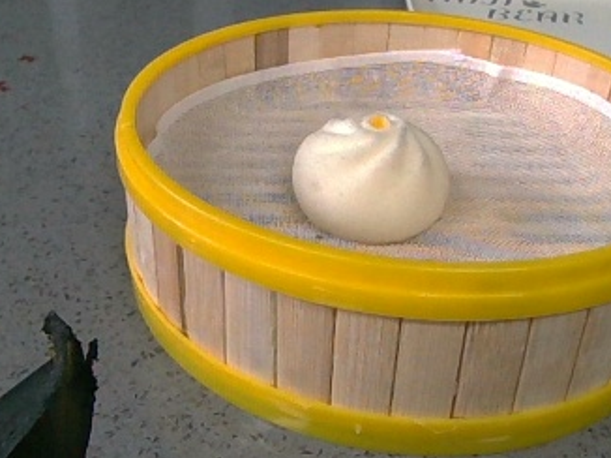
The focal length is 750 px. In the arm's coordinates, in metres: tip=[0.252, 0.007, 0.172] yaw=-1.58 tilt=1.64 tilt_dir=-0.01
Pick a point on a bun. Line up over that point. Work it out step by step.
Bun: at (373, 175)
Where the gripper would land: below the image
Offset right in the image ~ 0.008 m
Offset up in the image ~ 0.157 m
Image right, in the arm's axes = (cos(yaw), sin(yaw)) = (cos(-1.58), sin(-1.58)) = (-0.009, -1.000)
Image up, in the arm's axes = (-sin(yaw), cos(yaw)) = (1.000, -0.009)
Move = offset right * image right + offset up * image up = 0.008 * (-0.009, -1.000) + 0.157 * (1.000, -0.009) = (0.157, -0.009) m
Target = tip + move = (0.252, 0.007) + (0.157, -0.009) = (0.409, -0.002) m
Distance to move = sqrt(0.157**2 + (-0.009)**2) = 0.157 m
Already lined up (within 0.02 m)? 0.157 >= 0.02, so no
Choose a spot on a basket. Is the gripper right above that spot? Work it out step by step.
Basket: at (274, 320)
Where the gripper would land: below the image
Offset right in the image ~ -0.023 m
Offset up in the image ~ 0.093 m
Image right, in the arm's axes = (cos(yaw), sin(yaw)) = (cos(-1.58), sin(-1.58)) = (-0.009, -1.000)
Image up, in the arm's axes = (-sin(yaw), cos(yaw)) = (1.000, -0.009)
Move = offset right * image right + offset up * image up = -0.023 * (-0.009, -1.000) + 0.093 * (1.000, -0.009) = (0.093, 0.022) m
Target = tip + move = (0.252, 0.007) + (0.093, 0.022) = (0.345, 0.029) m
Distance to move = sqrt(0.093**2 + 0.022**2) = 0.096 m
Lined up (within 0.02 m)? 0.096 >= 0.02, so no
